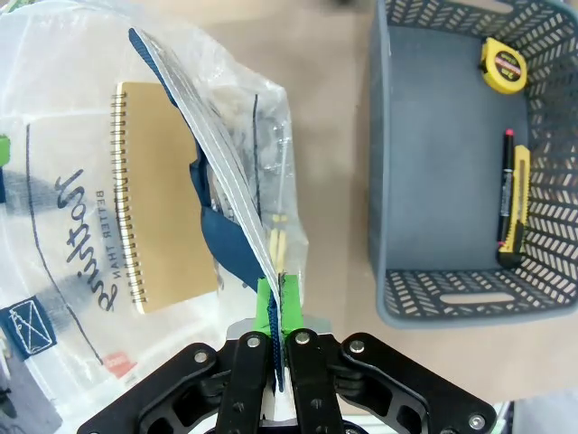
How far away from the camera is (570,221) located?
9.67 inches

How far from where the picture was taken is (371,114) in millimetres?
331

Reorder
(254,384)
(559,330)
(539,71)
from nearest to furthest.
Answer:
(254,384), (539,71), (559,330)

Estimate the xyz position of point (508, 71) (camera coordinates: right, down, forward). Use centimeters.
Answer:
(25.0, -17.2, 28.5)

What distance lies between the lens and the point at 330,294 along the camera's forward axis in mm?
372

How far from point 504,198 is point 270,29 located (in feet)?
1.11

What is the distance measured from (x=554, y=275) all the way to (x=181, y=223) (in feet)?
1.28

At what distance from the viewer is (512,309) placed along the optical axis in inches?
9.56

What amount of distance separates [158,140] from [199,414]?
0.24 metres

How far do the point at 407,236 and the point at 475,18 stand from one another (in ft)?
0.85

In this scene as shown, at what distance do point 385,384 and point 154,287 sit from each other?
0.25 meters

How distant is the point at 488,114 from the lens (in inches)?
12.72

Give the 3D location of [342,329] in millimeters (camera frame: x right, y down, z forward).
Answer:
(64, 128, 378)

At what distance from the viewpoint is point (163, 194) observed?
27.7 cm

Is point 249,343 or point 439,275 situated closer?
point 249,343

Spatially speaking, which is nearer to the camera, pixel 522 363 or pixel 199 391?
pixel 199 391

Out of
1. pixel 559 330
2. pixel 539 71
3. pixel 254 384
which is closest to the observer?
pixel 254 384

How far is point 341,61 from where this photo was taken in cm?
33.1

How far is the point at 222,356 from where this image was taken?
99 mm

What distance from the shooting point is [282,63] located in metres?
0.34

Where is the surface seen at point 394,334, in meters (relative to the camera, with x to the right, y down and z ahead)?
(0.129, 0.136, 0.374)

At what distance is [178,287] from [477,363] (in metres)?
0.39
